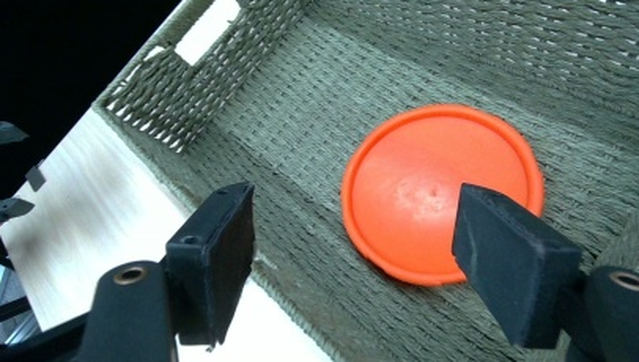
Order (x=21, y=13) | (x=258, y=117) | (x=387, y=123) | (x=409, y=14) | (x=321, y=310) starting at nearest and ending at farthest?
(x=321, y=310), (x=387, y=123), (x=409, y=14), (x=258, y=117), (x=21, y=13)

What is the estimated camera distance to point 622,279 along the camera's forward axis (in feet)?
0.206

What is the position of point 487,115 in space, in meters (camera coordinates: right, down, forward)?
(0.133, -0.052, 0.270)

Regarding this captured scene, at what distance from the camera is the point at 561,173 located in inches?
10.10

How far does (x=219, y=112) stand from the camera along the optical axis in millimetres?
403

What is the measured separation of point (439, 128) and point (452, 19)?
0.314 feet

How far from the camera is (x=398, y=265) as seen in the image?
25.4cm

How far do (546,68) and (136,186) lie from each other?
0.450m

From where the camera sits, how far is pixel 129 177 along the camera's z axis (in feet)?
1.438

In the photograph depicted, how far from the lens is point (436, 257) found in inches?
9.86

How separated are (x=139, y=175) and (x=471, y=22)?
0.405m

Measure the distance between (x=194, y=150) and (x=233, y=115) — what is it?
0.061 metres

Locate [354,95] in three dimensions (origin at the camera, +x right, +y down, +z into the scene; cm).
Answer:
(3.6, -8.7, 34.8)

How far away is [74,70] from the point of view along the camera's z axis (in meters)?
0.585

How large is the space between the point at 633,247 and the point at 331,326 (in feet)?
0.567

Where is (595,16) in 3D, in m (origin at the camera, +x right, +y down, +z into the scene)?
(0.174, -0.103, 0.213)

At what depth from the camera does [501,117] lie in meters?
0.287

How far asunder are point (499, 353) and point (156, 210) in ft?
1.199

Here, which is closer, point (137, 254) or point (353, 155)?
point (353, 155)

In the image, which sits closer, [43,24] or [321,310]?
[321,310]

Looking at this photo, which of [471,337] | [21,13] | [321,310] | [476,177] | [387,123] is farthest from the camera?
[21,13]

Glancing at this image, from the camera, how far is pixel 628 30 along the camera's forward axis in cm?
20.7

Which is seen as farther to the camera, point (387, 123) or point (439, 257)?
point (387, 123)
